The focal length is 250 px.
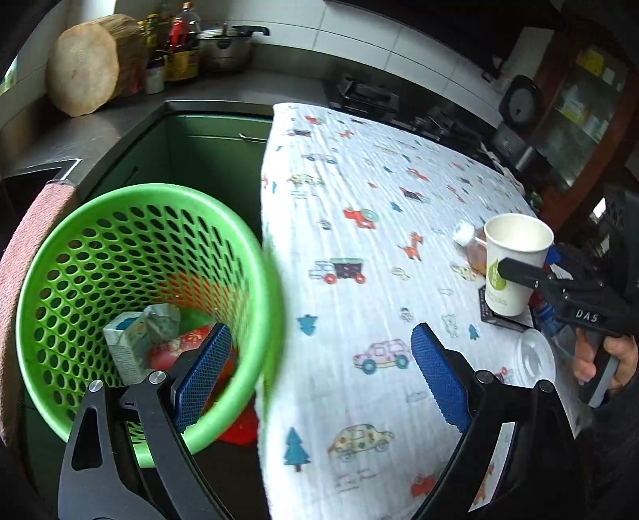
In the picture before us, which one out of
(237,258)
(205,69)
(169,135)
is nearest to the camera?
(237,258)

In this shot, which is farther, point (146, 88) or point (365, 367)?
point (146, 88)

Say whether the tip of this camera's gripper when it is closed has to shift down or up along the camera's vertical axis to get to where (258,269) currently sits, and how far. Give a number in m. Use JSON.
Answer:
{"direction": "up", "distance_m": 0.026}

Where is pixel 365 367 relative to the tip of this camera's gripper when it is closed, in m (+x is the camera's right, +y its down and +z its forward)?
(0.035, 0.051, 0.048)

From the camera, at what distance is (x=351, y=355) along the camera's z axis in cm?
18.3

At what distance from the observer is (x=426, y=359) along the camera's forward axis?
0.10 metres

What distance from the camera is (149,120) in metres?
0.39

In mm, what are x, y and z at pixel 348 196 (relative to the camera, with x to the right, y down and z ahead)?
(34, -79, 307)

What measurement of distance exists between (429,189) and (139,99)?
751 mm

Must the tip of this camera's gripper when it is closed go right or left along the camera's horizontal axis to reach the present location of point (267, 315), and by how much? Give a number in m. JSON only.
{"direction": "left", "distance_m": 0.039}

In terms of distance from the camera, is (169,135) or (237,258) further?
(169,135)

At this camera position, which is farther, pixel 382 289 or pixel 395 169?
pixel 395 169

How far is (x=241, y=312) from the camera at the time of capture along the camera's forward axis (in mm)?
218

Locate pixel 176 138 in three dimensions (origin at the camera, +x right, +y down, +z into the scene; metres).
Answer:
(-0.397, -0.326, 0.529)

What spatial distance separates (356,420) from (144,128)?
24.50 inches

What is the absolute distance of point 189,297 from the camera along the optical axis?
0.35 metres

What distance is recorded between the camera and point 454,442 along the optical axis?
147mm

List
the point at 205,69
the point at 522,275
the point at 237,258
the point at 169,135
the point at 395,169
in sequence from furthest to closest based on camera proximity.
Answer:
the point at 205,69
the point at 169,135
the point at 395,169
the point at 237,258
the point at 522,275

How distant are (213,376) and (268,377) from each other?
8.2cm

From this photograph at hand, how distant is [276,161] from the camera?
1.104ft

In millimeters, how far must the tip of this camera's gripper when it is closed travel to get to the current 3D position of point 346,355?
68

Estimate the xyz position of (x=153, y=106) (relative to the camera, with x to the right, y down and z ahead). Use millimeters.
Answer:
(-412, -370, 407)

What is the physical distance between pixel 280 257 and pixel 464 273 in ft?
0.75

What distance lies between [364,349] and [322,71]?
42.55 inches

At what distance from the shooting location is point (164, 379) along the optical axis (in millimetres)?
65

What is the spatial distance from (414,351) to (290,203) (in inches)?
8.28

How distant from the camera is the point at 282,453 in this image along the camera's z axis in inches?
4.91
